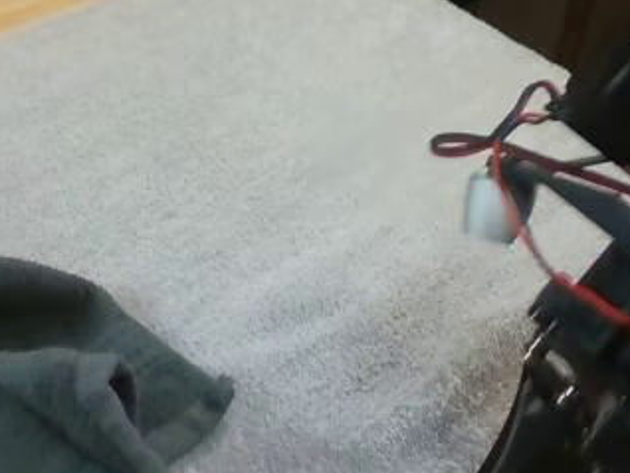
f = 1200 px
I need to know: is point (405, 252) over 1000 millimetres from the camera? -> nope
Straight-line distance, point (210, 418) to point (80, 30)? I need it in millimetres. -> 256 millimetres
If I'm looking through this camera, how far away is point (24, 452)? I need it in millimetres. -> 464 millimetres
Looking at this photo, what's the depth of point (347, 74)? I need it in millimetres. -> 637 millimetres
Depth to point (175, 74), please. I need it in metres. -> 0.625 metres
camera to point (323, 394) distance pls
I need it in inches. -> 19.5 inches
